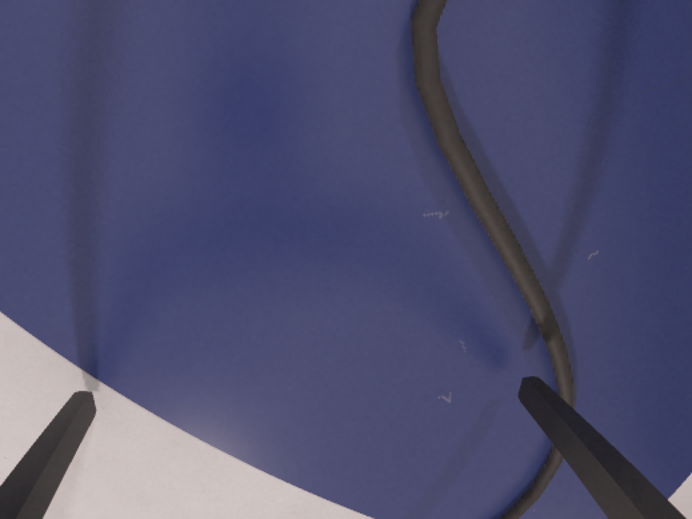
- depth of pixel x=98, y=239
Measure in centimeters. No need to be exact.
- Roughly 8 cm
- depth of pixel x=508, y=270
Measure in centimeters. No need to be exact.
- Roughly 10 cm
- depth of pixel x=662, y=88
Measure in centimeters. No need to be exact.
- Roughly 10 cm
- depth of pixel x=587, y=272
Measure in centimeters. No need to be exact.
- Roughly 11 cm
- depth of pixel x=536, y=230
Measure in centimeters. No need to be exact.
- Roughly 10 cm
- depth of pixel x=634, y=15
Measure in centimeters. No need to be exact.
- Roughly 9 cm
